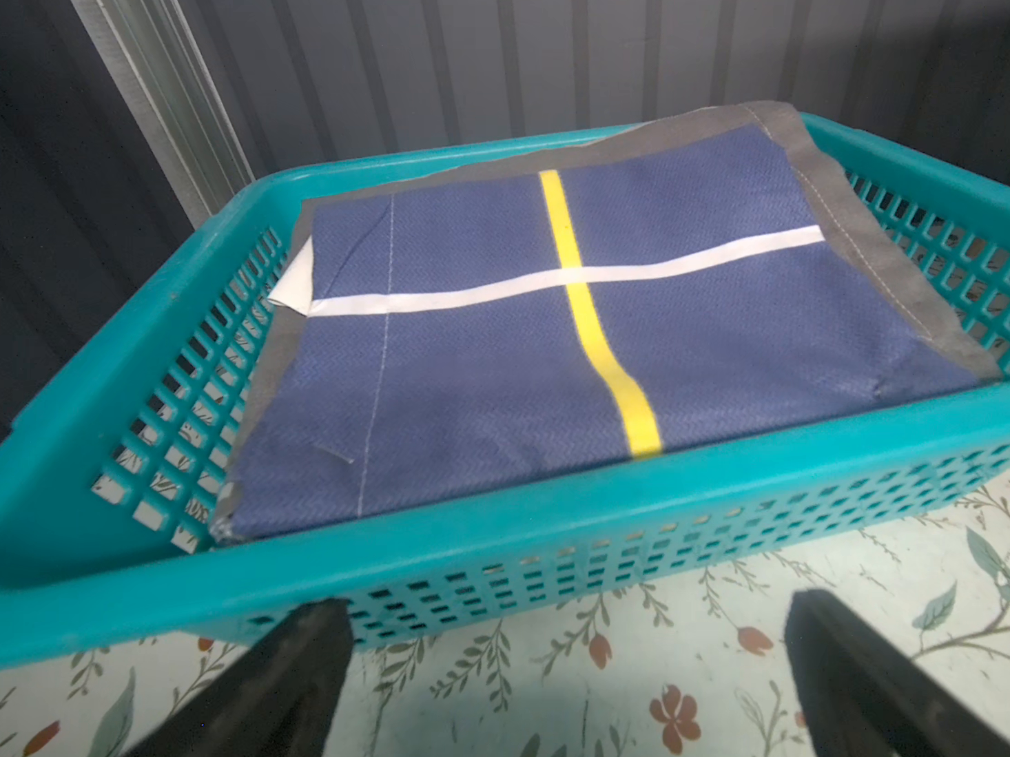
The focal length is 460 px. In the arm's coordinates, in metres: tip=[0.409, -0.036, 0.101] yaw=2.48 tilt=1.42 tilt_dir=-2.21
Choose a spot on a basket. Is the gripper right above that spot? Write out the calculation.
Basket: pixel (617, 504)
Where the gripper would land: (585, 756)
Gap right in the image ≈ 0.013 m
Gap up in the image ≈ 0.016 m
Image right, in the arm's axes = (cos(yaw), sin(yaw)) = (cos(2.48), sin(2.48)) = (-0.789, 0.614)
Image up, in the arm's axes = (-sin(yaw), cos(yaw)) = (-0.614, -0.789)
Move = gap right · image right + gap up · image up = 0.013 · (-0.789, 0.614) + 0.016 · (-0.614, -0.789) = (-0.020, -0.005) m
New position = tip + move = (0.409, -0.036) + (-0.020, -0.005) = (0.389, -0.041) m
Length of the move = √((-0.020)² + (-0.005)²) = 0.021 m
Lined up (within 0.02 m)? 0.021 ≥ 0.02, so no
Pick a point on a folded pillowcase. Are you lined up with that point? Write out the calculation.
Folded pillowcase: pixel (547, 311)
Where the gripper would land: (585, 756)
Gap right in the image ≈ -0.006 m
Gap up in the image ≈ 0.102 m
Image right, in the arm's axes = (cos(yaw), sin(yaw)) = (cos(2.48), sin(2.48)) = (-0.789, 0.614)
Image up, in the arm's axes = (-sin(yaw), cos(yaw)) = (-0.614, -0.789)
Move = gap right · image right + gap up · image up = -0.006 · (-0.789, 0.614) + 0.102 · (-0.614, -0.789) = (-0.058, -0.084) m
New position = tip + move = (0.409, -0.036) + (-0.058, -0.084) = (0.351, -0.120) m
Length of the move = √((-0.058)² + (-0.084)²) = 0.102 m
Lined up (within 0.02 m)? 0.102 ≥ 0.02, so no
